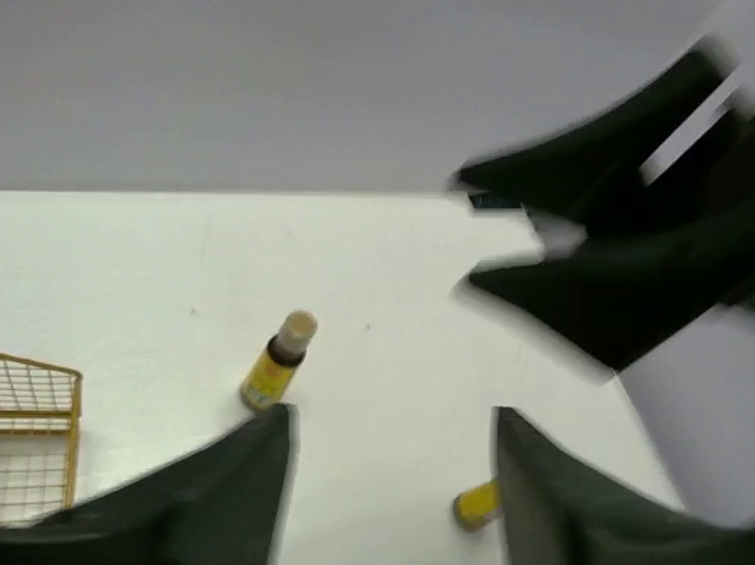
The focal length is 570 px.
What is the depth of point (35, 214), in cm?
58.7
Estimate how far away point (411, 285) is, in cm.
78.6
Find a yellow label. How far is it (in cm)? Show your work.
Location: (266, 383)
Edge pixels: (249, 373), (283, 393)
Span in the image = √((283 − 249)² + (393 − 373)²) = 39 px
Physical span ≈ 3.8 cm
Depth = focal length × physical span / span in the image = 570 × 3.8 / 39 = 55.5 cm
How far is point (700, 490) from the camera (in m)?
0.855
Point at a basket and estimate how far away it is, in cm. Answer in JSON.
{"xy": [19, 403], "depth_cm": 49.9}
